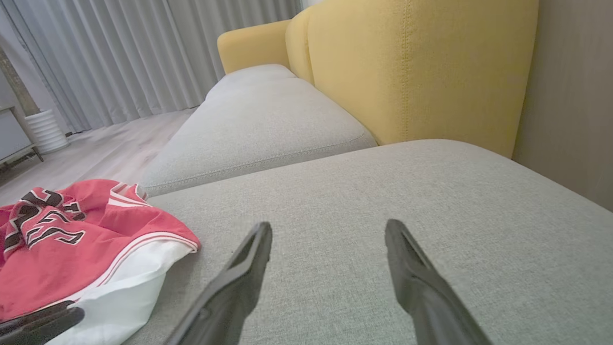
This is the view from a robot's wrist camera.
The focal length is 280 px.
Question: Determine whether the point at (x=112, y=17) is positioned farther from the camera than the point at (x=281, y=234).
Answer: yep

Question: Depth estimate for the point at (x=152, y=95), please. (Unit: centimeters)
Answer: 354.7

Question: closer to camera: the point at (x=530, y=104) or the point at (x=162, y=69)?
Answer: point at (x=530, y=104)

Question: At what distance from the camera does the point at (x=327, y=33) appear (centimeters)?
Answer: 109.0

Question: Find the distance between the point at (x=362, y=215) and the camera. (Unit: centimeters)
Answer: 28.4

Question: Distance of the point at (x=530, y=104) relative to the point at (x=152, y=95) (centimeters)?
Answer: 381.9

